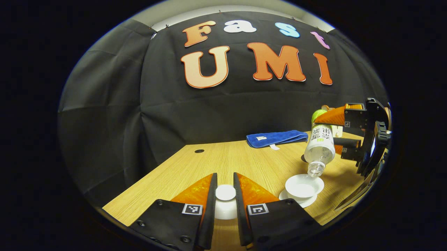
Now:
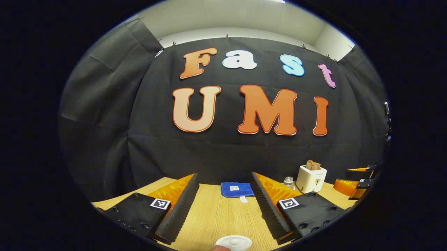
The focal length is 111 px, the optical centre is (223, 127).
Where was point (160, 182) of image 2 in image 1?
[183, 148]
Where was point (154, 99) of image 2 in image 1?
[163, 68]
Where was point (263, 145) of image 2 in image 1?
[279, 90]
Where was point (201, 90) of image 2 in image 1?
[210, 51]
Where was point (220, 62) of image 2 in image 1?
[221, 29]
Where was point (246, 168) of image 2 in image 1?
[267, 117]
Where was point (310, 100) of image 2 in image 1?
[310, 55]
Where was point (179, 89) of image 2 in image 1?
[187, 55]
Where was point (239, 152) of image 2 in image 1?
[258, 101]
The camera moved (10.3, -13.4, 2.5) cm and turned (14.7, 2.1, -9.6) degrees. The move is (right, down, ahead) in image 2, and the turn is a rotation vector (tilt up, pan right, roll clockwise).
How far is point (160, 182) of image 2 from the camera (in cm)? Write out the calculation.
Match in image 1: (183, 148)
Lens distortion: too large to triangulate
Estimated depth: about 53.4 cm
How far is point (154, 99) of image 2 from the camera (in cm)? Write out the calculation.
Match in image 1: (163, 68)
Lens distortion: too large to triangulate
Estimated depth: about 61.7 cm
